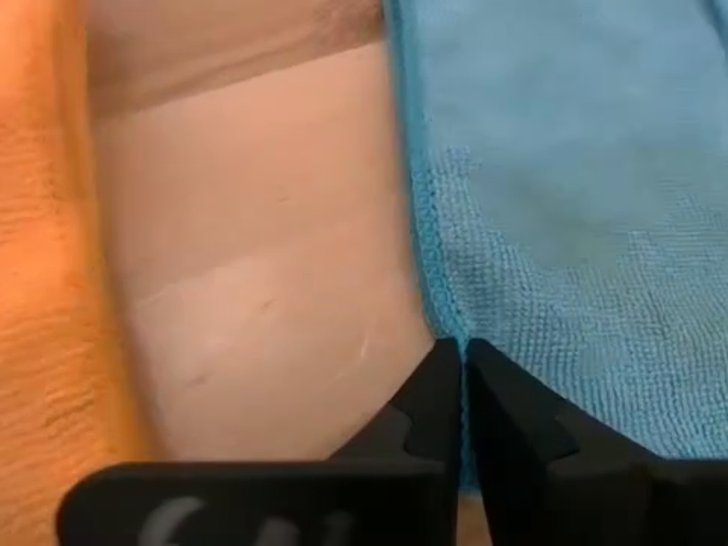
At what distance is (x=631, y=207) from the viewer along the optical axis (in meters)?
0.126

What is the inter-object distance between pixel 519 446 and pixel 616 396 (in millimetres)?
57

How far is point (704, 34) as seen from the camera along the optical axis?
0.501ft

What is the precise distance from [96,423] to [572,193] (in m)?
0.117

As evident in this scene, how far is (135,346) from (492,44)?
12.1cm

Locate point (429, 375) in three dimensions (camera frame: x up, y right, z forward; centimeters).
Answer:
(-1.8, 1.2, 8.5)

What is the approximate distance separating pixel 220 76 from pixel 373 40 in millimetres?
43

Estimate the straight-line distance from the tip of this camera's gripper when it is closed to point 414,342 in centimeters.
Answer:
1.1

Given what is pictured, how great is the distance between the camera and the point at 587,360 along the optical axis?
0.357 ft

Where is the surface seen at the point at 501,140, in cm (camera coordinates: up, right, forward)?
(3.5, 3.6, 12.7)

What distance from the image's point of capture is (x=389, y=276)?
114 mm

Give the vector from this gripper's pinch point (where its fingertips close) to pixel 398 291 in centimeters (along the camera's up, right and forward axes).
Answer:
(1.6, -1.3, 0.6)

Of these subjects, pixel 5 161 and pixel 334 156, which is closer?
pixel 5 161

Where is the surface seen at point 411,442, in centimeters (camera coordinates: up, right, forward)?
(-2.1, 0.6, 6.2)

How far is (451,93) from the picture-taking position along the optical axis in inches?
5.17

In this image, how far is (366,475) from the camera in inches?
1.36

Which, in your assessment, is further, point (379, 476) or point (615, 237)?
point (615, 237)

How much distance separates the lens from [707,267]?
0.399 ft

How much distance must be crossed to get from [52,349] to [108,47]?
0.243 ft

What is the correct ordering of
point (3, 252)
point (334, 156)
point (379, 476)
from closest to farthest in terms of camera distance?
1. point (379, 476)
2. point (3, 252)
3. point (334, 156)

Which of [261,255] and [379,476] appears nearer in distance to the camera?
[379,476]

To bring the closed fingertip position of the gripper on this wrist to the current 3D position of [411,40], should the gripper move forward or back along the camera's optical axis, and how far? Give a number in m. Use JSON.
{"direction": "forward", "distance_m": 0.027}

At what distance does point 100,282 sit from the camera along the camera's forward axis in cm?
9.9

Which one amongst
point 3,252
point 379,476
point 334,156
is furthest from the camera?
point 334,156

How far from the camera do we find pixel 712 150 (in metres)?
0.135

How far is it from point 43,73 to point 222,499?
3.98 inches

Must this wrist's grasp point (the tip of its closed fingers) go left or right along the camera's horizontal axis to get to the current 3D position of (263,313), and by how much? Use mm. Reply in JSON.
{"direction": "left", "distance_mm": 42}
